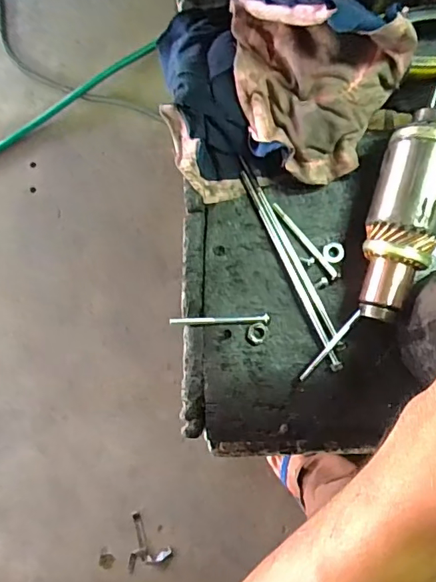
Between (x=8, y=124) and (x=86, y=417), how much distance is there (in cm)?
82.4

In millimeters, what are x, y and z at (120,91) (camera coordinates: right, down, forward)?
(-268, -543, 1382)

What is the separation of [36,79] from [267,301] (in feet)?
4.167

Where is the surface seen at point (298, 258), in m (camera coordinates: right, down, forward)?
(0.068, -0.027, 0.414)

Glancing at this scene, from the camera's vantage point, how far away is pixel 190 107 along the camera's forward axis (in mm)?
412

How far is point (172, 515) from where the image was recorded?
3.924 ft

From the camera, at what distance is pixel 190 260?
0.409m

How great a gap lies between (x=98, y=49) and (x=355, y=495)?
4.893ft

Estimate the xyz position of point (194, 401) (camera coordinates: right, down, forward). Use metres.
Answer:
(-0.019, 0.091, 0.400)

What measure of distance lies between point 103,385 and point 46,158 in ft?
2.054

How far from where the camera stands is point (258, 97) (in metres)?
0.404

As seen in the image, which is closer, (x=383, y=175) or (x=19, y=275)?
(x=383, y=175)

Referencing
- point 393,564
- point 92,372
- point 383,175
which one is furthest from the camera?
point 92,372

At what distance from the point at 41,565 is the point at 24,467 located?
10.16 inches

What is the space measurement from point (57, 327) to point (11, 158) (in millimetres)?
468

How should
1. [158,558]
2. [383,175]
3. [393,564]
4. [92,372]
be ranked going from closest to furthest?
[393,564], [383,175], [158,558], [92,372]

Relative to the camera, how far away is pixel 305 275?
0.412 meters

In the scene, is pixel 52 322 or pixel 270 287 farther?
pixel 52 322

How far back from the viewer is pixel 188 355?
40.9 cm

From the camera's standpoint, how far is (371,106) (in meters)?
0.406

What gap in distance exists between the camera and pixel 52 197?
4.396ft

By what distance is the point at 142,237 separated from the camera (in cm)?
137.1

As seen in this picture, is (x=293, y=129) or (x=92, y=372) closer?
(x=293, y=129)
